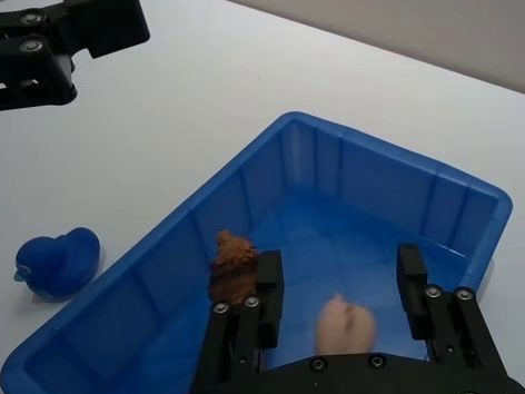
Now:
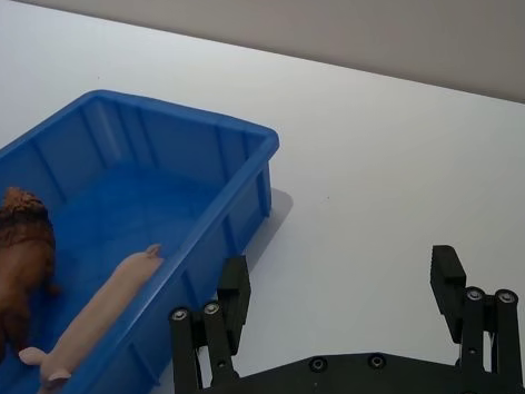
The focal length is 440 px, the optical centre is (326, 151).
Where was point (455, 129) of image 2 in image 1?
out of view
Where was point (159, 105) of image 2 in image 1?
[366, 139]
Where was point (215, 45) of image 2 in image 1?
[374, 50]
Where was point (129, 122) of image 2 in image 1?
[324, 150]
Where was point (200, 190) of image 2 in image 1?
[391, 233]
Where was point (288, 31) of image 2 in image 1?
[462, 46]
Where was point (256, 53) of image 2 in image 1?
[421, 66]
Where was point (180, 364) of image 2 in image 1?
on the gripper
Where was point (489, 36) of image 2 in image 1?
out of view
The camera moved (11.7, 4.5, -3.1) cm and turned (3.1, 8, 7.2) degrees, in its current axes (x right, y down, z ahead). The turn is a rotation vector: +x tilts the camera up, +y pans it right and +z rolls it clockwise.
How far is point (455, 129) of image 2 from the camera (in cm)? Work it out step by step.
In image 1: out of view, so can't triangulate
Depth ≈ 44.2 cm
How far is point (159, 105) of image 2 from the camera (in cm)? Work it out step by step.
In image 1: (366, 139)
Lens distortion: small
With the camera's turn undone = (366, 139) rotated by (-3.1, -8, -7.2) degrees = (304, 162)
Parallax in x = 304 − 159 = 145 px
Pixels from centre = 304 − 326 = -22 px
Depth = (focal length × move right − pixels from centre × move ahead) ÷ parallax = (440 × 11.7 − (-22) × (-3.1)) ÷ 145 = (5148 − 68.2) ÷ 145 = 5079.8 ÷ 145 = 35.0 cm
